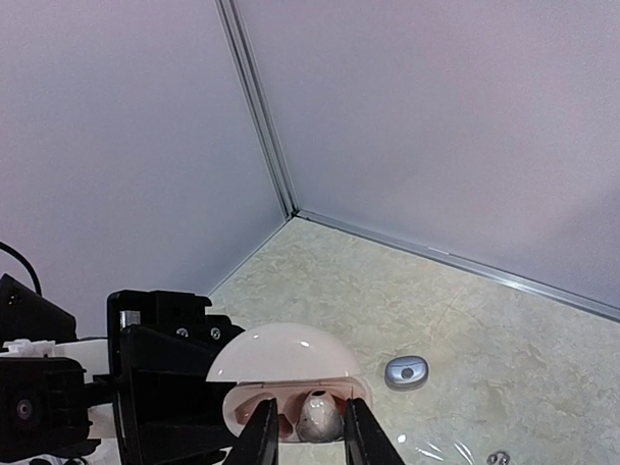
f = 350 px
Of the point at (161,216) and the point at (111,43), which lies nearer to the camera? Reply in plain English.
Answer:
Between the point at (161,216) and the point at (111,43), the one that comes first in depth is the point at (111,43).
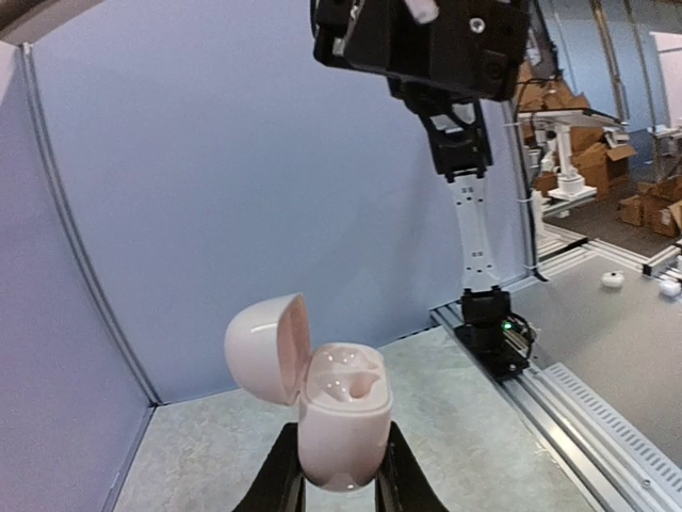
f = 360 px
Of the point at (593,458) and the point at (46,376), which lies nearer to the camera? Reply in plain English.
Answer:
Between the point at (593,458) and the point at (46,376), the one that comes first in depth is the point at (593,458).
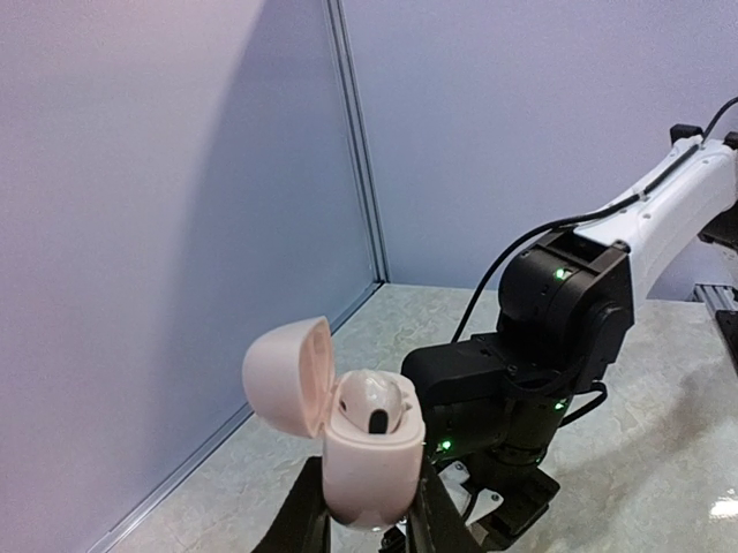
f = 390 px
Of the point at (451,239) and the point at (285,317), which lies nearer to the camera? Reply in plain English.
Answer:
Between the point at (451,239) and the point at (285,317), the one that comes first in depth is the point at (285,317).
